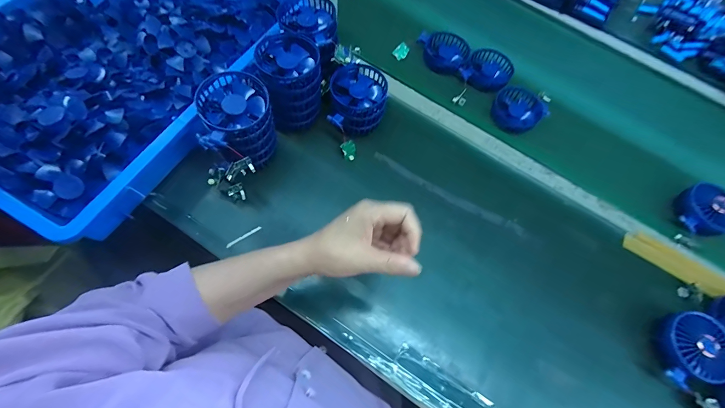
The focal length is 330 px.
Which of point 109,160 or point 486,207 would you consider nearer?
point 109,160

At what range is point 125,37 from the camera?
0.56 metres

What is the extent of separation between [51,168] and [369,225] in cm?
42.2

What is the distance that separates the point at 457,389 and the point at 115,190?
50.0cm

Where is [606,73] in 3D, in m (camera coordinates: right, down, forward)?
(0.484, -0.258, 0.657)

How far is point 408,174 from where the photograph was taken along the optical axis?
1.813 feet

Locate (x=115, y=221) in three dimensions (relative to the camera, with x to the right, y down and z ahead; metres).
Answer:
(-0.335, 0.023, 0.450)

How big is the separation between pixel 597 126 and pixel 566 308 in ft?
1.24

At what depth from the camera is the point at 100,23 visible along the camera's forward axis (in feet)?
1.85

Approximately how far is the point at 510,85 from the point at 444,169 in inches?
9.41

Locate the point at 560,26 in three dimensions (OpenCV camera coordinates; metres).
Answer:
(0.393, -0.351, 0.656)

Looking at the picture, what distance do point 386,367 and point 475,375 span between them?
12.0 cm

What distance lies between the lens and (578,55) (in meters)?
0.66

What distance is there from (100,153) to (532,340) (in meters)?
0.64

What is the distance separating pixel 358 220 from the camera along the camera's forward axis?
326 mm

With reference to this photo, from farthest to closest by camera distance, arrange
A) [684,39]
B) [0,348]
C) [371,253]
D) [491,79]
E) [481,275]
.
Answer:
[684,39], [491,79], [481,275], [371,253], [0,348]

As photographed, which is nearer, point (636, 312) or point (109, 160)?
point (109, 160)

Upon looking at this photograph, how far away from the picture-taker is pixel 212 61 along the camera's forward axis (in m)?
0.54

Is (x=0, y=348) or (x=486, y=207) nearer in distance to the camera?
(x=0, y=348)

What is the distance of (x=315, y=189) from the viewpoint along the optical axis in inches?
20.49

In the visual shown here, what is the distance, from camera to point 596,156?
64.7 cm

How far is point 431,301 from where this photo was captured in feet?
1.54

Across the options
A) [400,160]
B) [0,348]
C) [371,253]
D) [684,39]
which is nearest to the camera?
[0,348]
